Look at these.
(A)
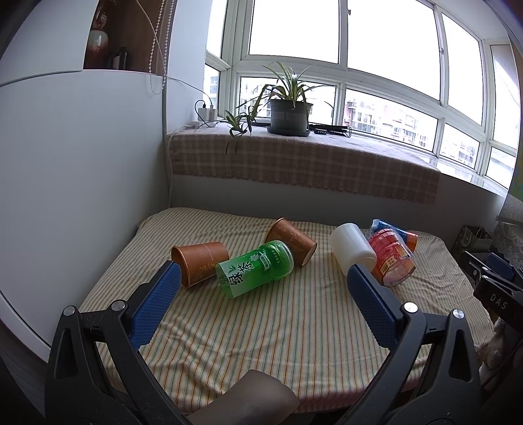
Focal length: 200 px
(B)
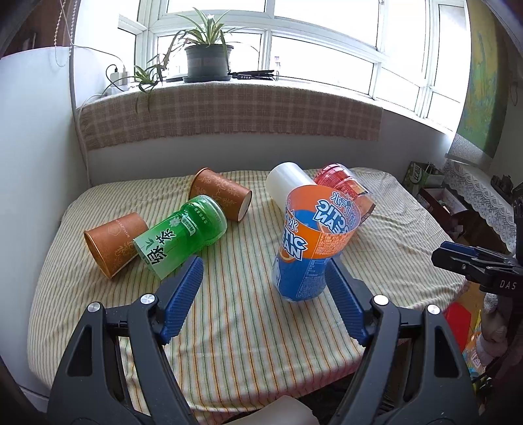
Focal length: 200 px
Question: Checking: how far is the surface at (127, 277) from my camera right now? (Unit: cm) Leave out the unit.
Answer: 20.9

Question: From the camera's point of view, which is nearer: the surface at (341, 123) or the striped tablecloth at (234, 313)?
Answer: striped tablecloth at (234, 313)

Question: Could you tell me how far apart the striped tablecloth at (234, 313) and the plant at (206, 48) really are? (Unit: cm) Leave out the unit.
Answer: 59.8

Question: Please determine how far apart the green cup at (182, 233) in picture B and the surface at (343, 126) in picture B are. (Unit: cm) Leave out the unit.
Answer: 54.6

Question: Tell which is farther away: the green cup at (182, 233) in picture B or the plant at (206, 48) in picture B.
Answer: plant

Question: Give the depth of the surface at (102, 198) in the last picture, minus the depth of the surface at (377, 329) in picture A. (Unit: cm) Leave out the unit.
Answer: 26.3

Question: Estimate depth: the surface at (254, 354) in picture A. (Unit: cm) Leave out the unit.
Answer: 21.0

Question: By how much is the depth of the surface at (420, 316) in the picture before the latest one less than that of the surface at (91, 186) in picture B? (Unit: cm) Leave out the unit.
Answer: 39.7

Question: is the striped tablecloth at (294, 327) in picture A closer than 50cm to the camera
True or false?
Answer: true

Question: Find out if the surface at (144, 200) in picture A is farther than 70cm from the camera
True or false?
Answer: false

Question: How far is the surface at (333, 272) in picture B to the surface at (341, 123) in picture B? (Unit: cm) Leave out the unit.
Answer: 56.0

